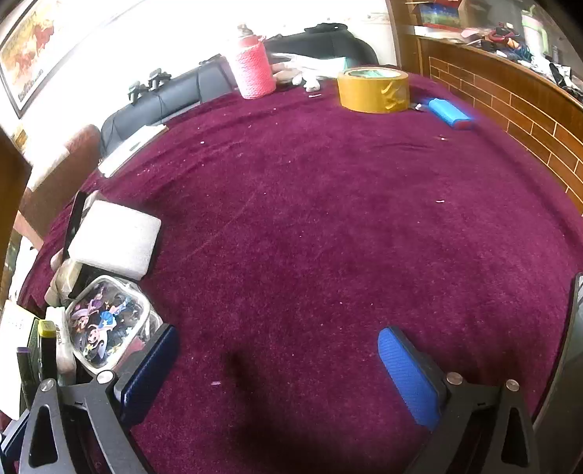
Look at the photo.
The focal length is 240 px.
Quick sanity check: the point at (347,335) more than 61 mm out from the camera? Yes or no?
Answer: yes
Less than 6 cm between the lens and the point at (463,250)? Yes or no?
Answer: no
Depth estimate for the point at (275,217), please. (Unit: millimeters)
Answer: about 177 mm
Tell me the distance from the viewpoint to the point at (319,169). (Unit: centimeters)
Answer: about 20.4 cm
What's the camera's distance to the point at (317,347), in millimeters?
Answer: about 109 mm
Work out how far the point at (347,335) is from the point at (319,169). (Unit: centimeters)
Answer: about 14.2 cm
